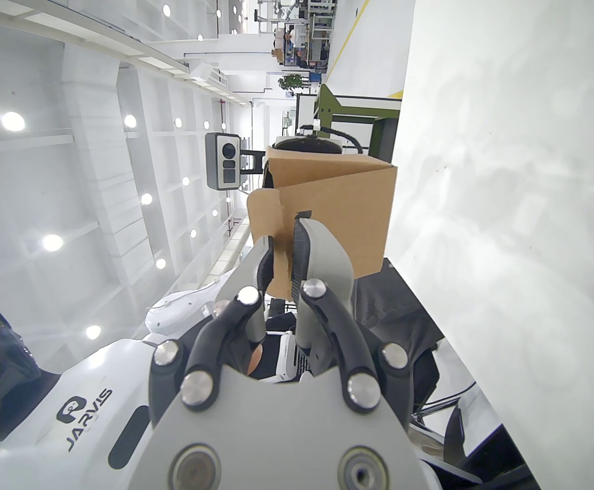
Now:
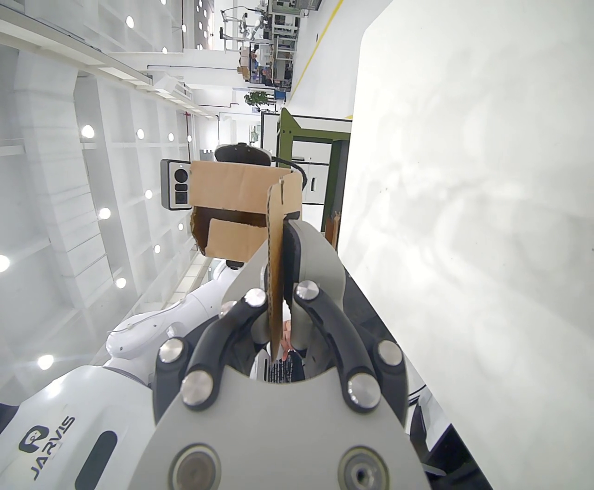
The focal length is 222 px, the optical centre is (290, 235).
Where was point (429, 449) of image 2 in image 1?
[467, 454]
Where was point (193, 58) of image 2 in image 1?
[228, 44]
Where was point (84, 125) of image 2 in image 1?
[126, 115]
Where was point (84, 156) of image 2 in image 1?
[127, 145]
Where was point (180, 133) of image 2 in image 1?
[215, 121]
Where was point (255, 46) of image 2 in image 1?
[290, 27]
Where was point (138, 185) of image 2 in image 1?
[177, 172]
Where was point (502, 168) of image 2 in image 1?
out of view
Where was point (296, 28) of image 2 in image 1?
[333, 4]
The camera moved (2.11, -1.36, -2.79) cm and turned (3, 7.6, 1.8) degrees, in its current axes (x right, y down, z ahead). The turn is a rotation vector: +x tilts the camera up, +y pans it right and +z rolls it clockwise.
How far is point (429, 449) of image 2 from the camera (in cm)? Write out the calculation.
In image 1: (467, 454)
Lens distortion: too large to triangulate
Depth by eye ~ 56.5 cm
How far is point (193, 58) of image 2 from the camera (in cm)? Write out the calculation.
In image 1: (228, 44)
Lens distortion: too large to triangulate
Depth by eye ~ 457.5 cm
